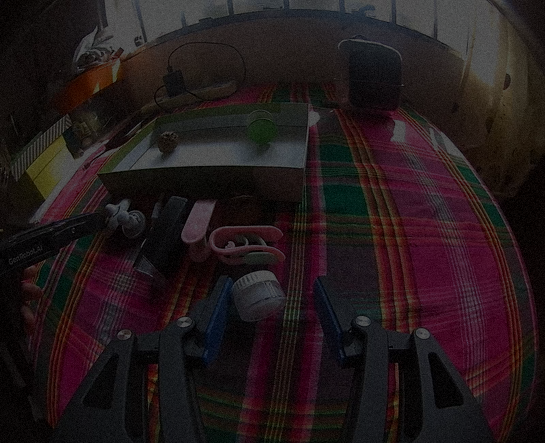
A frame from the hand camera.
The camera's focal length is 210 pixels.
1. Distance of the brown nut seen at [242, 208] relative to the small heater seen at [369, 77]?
The 3D distance between the small heater seen at [369, 77] and the brown nut seen at [242, 208] comes to 0.281 meters.
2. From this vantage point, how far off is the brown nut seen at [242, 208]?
Measured from the camera, the brown nut seen at [242, 208] is 0.146 meters away.
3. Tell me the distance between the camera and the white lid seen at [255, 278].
From the lens, the white lid seen at [255, 278] is about 0.106 meters away.
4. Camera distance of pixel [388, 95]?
The distance from the camera to pixel [388, 95] is 0.244 meters.
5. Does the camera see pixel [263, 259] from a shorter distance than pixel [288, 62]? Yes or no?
yes
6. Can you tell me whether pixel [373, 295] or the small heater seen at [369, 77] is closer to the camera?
In the depth comparison of pixel [373, 295] and the small heater seen at [369, 77], the closer one is pixel [373, 295].
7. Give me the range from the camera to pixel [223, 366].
The camera is separated from pixel [223, 366] by 0.099 meters.
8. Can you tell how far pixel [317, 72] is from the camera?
Seen from the camera, pixel [317, 72] lies at a depth of 0.424 meters.
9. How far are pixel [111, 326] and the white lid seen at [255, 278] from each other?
In the real scene, pixel [111, 326] and the white lid seen at [255, 278] are separated by 0.124 meters, point to point.
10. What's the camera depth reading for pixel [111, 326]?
Measured from the camera, pixel [111, 326] is 0.112 meters away.
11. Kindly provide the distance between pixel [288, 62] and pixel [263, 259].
The distance separating pixel [288, 62] and pixel [263, 259] is roughly 0.530 meters.
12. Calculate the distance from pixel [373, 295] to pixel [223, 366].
Pixel [373, 295] and pixel [223, 366] are 0.101 meters apart.
